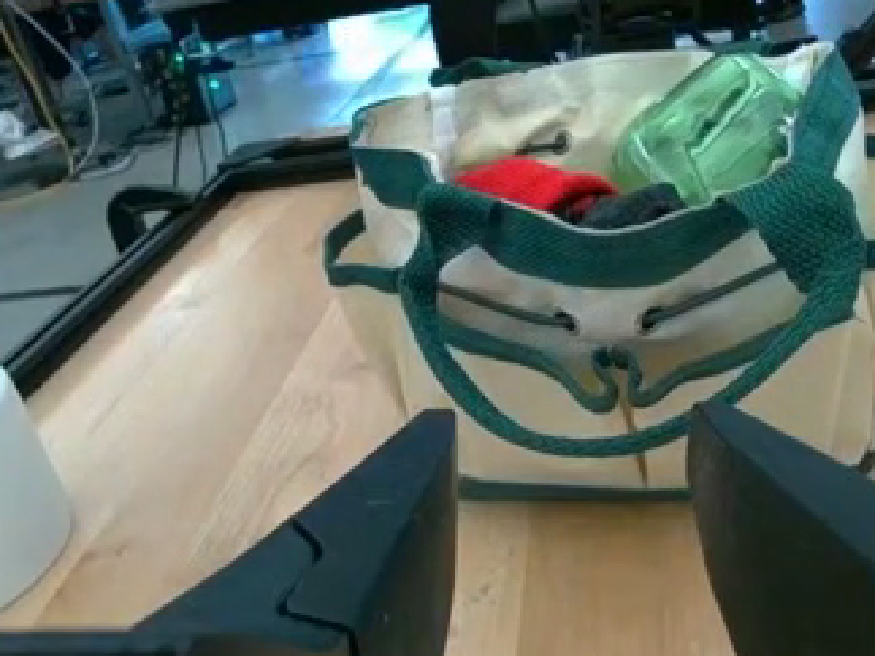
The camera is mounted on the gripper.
> What side-to-side motion aligns the claw with the green bottle seen at (711,117), in cm? A rough figure will do.
Roughly 7 centimeters to the right for the green bottle seen at (711,117).
> How far is it, along the gripper's heading, from the fingertips to the green bottle seen at (711,117), in cm? A rough figure will do.
Roughly 21 centimeters ahead of the tips.
